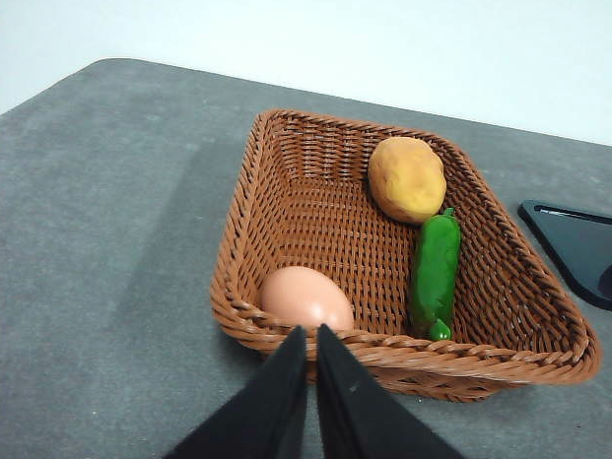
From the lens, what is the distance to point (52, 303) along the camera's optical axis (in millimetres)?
267

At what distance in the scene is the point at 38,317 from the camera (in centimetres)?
25.7

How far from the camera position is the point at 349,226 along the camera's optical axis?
0.38 meters

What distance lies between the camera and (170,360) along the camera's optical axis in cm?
24.8

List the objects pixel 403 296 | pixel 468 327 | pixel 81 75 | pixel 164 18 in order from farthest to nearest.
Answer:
pixel 164 18 > pixel 81 75 > pixel 403 296 > pixel 468 327

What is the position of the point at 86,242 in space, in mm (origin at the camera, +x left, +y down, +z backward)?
(154, 9, -317)

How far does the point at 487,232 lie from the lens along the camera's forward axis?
321 mm

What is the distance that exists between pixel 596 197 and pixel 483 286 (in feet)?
1.16

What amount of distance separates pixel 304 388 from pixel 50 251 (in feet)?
0.86

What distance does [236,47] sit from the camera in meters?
0.67

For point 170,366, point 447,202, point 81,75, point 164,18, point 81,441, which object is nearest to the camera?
point 81,441

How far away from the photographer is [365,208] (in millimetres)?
407

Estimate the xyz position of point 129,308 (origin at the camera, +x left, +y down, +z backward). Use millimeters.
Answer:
(107, 48, -274)

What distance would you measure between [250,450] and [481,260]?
27.7 cm

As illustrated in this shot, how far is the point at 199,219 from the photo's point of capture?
0.36 m

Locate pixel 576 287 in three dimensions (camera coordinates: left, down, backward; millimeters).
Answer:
(-226, 48, -373)

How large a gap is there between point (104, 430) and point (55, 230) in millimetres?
169

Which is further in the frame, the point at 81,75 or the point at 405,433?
the point at 81,75

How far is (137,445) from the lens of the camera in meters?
0.21

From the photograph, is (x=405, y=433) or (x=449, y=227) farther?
(x=449, y=227)

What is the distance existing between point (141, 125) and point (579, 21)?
614 mm

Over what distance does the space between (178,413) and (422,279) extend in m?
0.17

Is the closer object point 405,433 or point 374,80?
point 405,433
